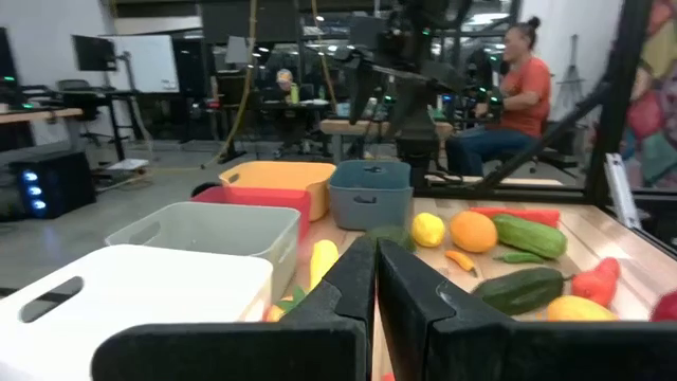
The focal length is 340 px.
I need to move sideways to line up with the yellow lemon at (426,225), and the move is 11.6 cm right.
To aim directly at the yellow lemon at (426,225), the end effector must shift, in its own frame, down.
